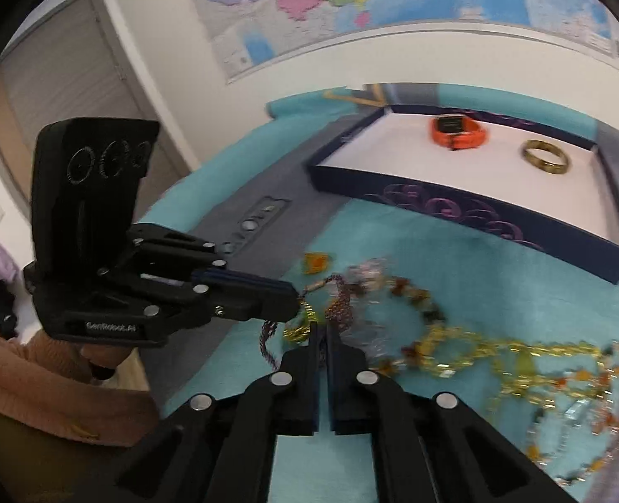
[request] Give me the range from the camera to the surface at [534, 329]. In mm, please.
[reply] Somewhere near 96mm.
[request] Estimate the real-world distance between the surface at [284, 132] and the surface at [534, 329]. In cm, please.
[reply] Roughly 48.5cm in a straight line.
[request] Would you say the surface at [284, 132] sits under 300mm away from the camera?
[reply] nope
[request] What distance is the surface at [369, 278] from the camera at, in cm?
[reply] 15.7cm or so.
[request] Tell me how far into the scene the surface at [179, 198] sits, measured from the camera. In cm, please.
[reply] I'd estimate 40.9cm.
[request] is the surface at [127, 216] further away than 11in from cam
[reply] nope
